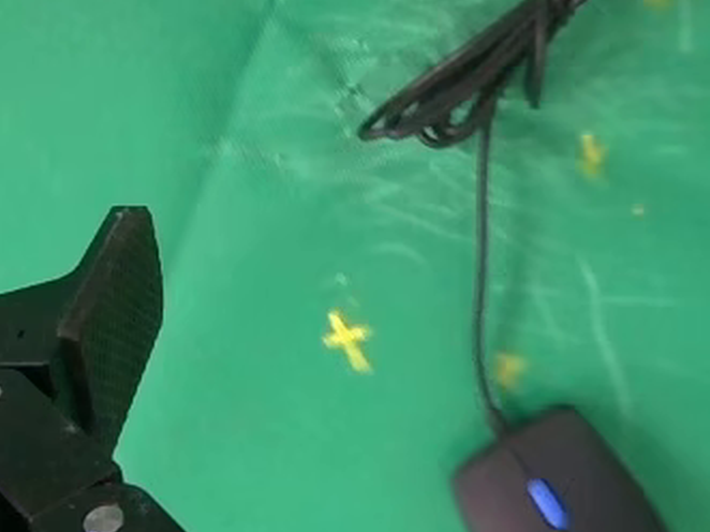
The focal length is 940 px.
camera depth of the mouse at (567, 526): 0.33 meters
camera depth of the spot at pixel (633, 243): 0.32 meters
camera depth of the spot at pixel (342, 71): 0.29 meters
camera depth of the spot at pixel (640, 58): 0.30 meters
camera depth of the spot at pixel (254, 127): 0.29 meters
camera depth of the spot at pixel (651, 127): 0.31 meters
